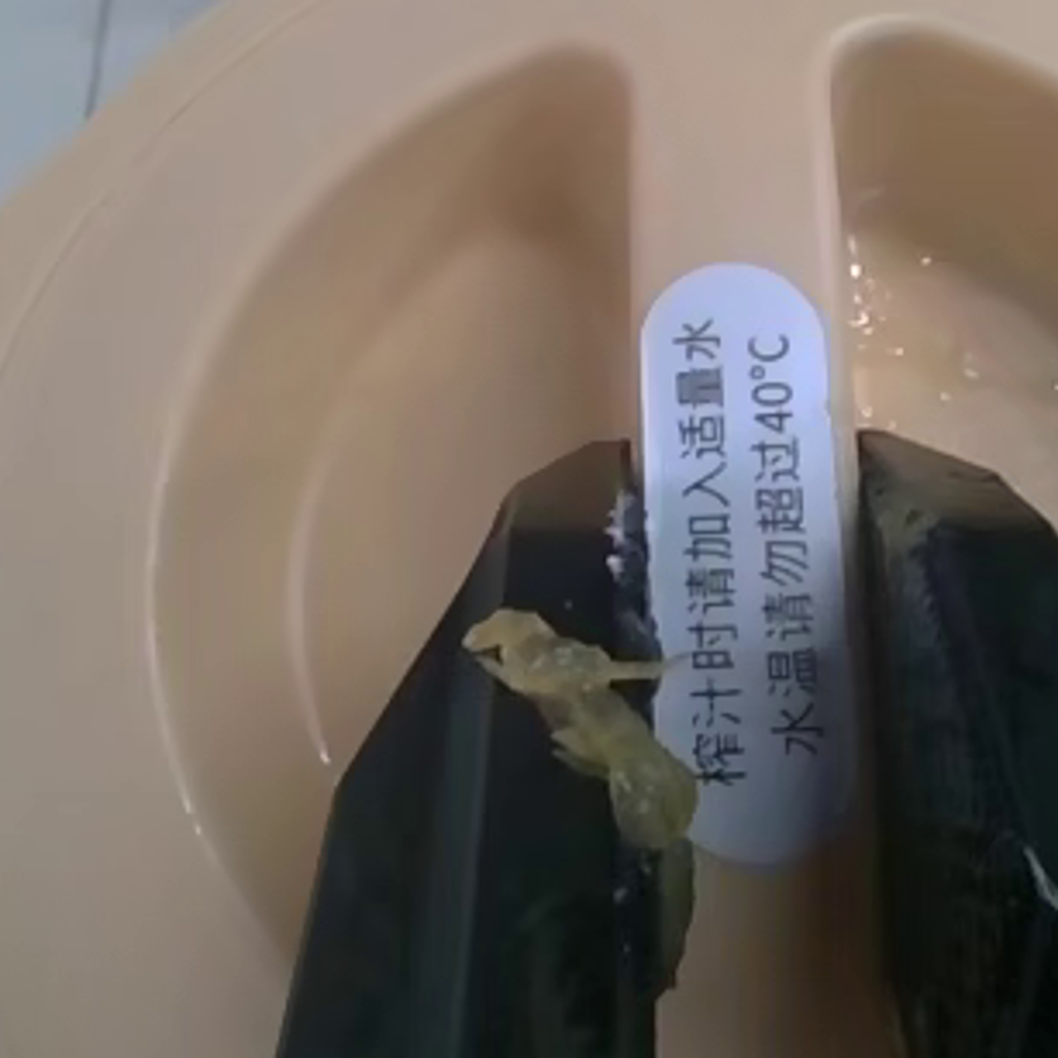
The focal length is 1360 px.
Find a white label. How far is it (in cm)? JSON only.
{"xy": [742, 508], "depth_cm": 9.2}
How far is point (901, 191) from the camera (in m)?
0.124
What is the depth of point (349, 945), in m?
0.060
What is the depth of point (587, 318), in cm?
12.5
